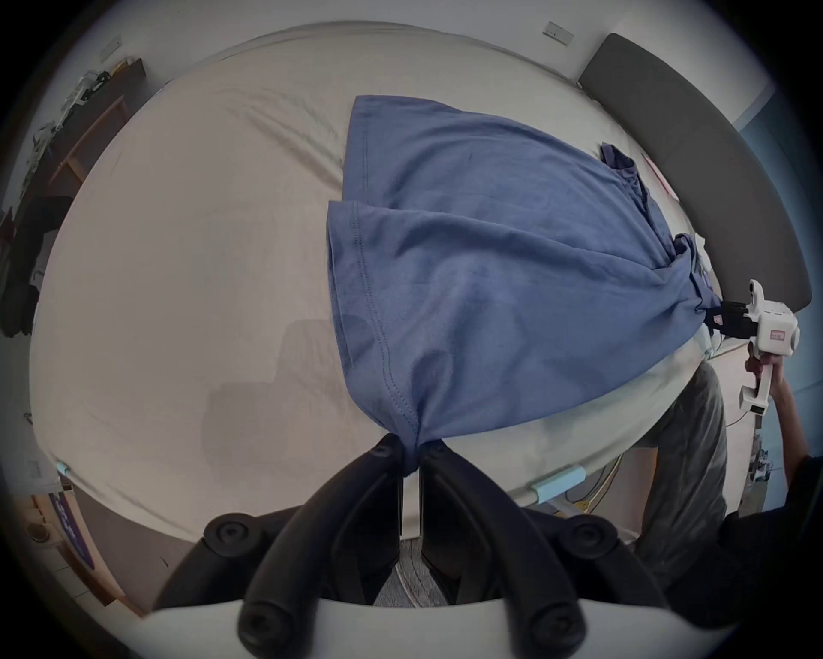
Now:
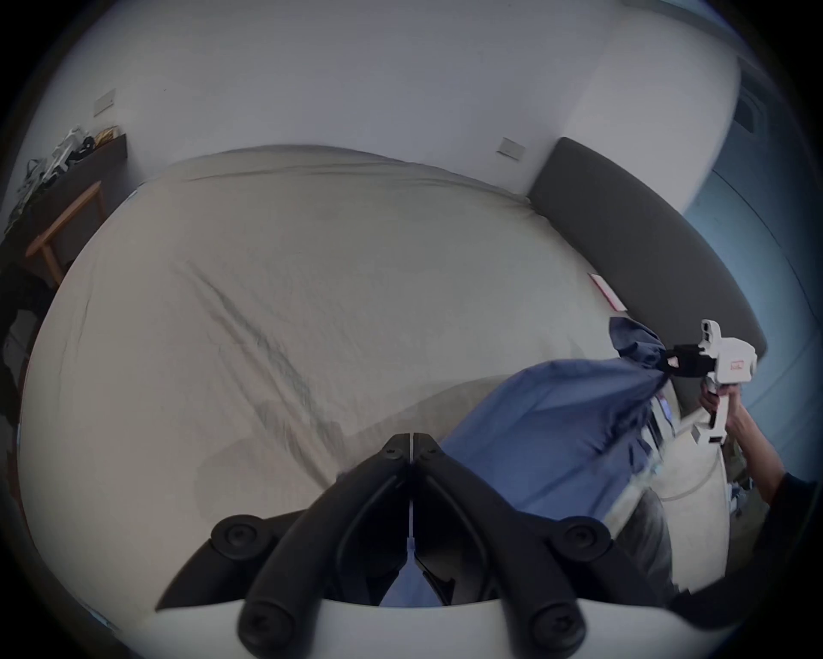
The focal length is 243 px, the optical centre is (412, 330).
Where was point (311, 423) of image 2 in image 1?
[334, 129]
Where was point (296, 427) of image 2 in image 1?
[318, 132]
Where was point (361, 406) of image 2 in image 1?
[391, 122]
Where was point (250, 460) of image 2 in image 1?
[259, 158]
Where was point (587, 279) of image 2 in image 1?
[638, 155]
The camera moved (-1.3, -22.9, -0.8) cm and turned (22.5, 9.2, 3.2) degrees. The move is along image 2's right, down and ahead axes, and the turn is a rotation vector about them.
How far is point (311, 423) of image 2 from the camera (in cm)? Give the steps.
Same point in image 1: (334, 129)
Lens distortion: too large to triangulate
Depth: about 25.3 cm
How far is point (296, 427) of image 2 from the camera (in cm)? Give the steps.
Same point in image 1: (318, 132)
Lens distortion: too large to triangulate
Depth: about 24.4 cm
